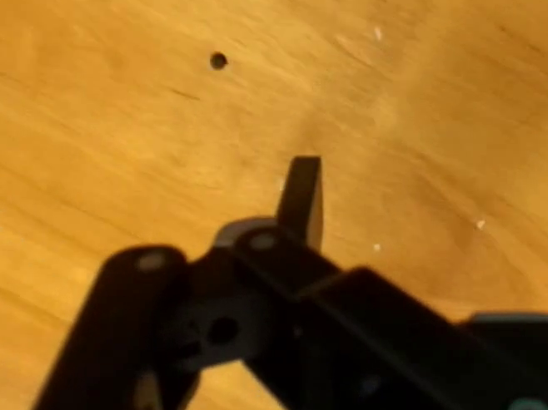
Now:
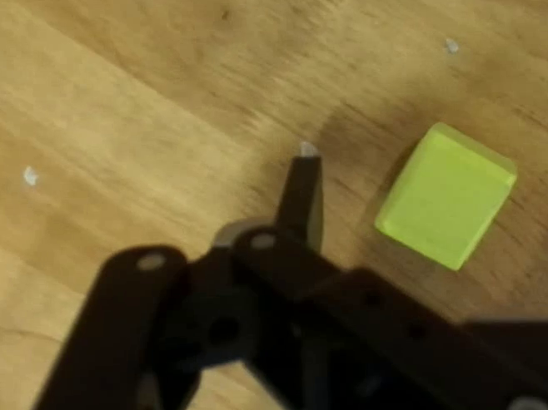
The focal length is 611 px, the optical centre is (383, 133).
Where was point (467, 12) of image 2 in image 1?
hidden
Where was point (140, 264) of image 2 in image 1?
on the gripper
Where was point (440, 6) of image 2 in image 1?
hidden
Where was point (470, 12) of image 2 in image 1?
hidden
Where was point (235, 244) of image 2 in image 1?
on the gripper
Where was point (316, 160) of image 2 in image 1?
on the gripper
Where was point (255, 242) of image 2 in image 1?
on the gripper
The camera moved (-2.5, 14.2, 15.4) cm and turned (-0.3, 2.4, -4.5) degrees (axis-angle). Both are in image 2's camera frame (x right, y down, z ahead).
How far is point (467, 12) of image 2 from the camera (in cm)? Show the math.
Match in image 1: hidden, so can't triangulate
Estimated depth ≈ 19.0 cm
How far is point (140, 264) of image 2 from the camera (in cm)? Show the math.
Match in image 1: it moves with the camera, so can't triangulate
Estimated depth ≈ 10.3 cm
